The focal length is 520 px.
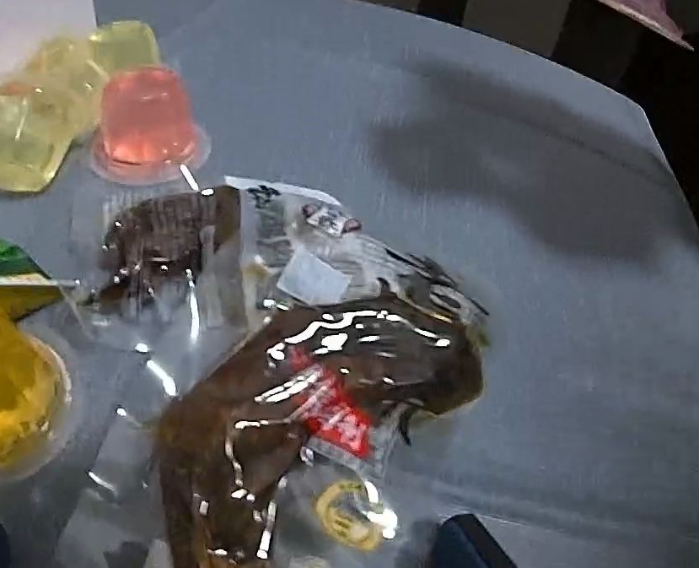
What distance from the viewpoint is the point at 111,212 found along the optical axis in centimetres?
16.2

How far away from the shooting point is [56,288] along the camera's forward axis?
13.3 cm

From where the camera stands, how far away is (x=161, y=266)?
137 mm

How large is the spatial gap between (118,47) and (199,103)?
45 millimetres

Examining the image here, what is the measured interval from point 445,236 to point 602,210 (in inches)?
3.97

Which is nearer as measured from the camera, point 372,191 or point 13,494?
point 13,494

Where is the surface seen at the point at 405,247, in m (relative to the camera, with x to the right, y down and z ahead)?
(0.020, -0.013, 0.178)

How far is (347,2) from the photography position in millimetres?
338

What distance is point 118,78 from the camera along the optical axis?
165 millimetres

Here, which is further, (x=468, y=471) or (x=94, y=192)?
(x=94, y=192)

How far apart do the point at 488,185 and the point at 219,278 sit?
0.130 metres

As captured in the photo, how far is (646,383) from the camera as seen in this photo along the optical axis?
0.547 feet

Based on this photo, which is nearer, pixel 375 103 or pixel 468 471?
pixel 468 471

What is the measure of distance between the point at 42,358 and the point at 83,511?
41mm

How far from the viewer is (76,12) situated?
0.205m

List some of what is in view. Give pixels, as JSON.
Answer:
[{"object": "clear meat packet", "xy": [277, 444]}]

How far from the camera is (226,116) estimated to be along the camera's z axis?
0.687ft

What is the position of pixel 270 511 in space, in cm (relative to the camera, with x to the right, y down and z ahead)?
(-1.5, 4.5, 9.5)
